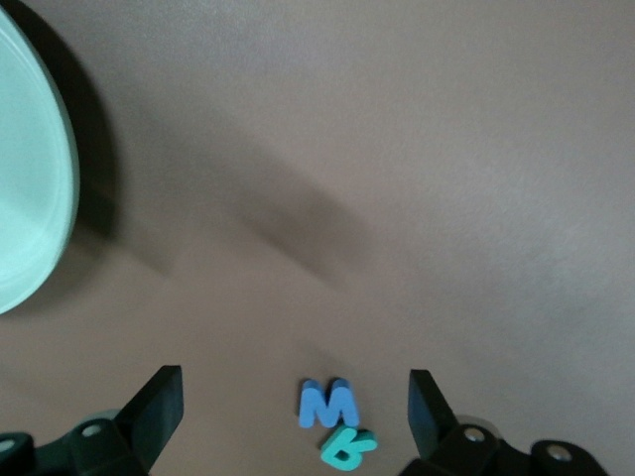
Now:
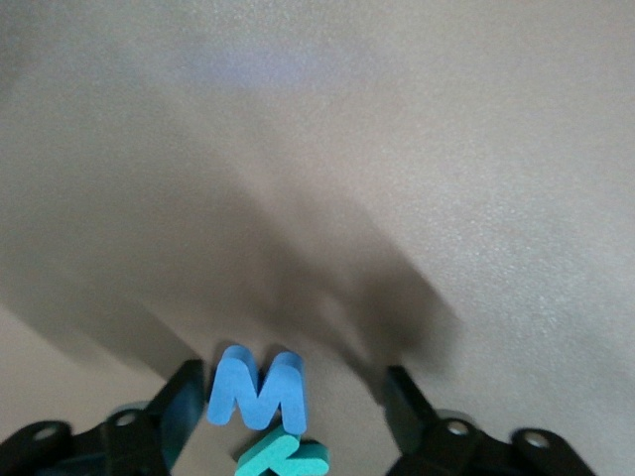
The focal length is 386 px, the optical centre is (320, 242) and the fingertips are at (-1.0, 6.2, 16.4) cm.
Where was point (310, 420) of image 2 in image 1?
[360, 417]
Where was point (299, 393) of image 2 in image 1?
[351, 402]
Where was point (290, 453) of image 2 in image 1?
[351, 439]
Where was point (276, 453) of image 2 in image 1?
[343, 440]
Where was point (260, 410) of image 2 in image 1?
[330, 415]
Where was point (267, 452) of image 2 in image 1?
[338, 440]
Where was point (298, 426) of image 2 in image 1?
[354, 421]
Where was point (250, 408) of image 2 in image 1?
[324, 415]
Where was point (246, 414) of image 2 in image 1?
[322, 419]
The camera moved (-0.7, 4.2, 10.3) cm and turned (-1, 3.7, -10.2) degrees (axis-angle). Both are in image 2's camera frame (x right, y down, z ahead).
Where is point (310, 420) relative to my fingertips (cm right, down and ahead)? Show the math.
Same point in image 1: (360, 417)
Lens distortion: small
Without the rotation = (360, 417) rotated by (1, -3.7, 10.2) degrees = (304, 411)
Parallax in y = 411 - 420 = -9 px, too small to triangulate
Depth ~ 15.4 cm
Right of the camera = (x - centre x) * depth / focal length = (310 - 320) * 15.4 / 386 = -0.4 cm
Down from the camera = (y - centre y) * depth / focal length = (420 - 242) * 15.4 / 386 = 7.1 cm
Offset = (right, down, depth) - fingertips = (-0.4, 7.1, 15.4) - (-1.0, 6.2, 16.4) = (0.6, 0.9, -1.0) cm
Between the fingers? yes
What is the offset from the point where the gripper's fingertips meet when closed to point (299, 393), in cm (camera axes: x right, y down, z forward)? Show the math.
Same point in image 1: (351, 402)
Lens distortion: small
Without the rotation = (351, 402) rotated by (1, -3.7, 10.2) degrees = (298, 395)
Parallax in y = 395 - 393 = 2 px, too small to triangulate
Depth ~ 14.1 cm
Right of the camera = (x - centre x) * depth / focal length = (299 - 320) * 14.1 / 386 = -0.8 cm
Down from the camera = (y - centre y) * depth / focal length = (393 - 242) * 14.1 / 386 = 5.5 cm
Offset = (right, down, depth) - fingertips = (-0.8, 5.5, 14.1) - (-1.0, 6.2, 16.4) = (0.2, -0.7, -2.3) cm
Between the fingers? yes
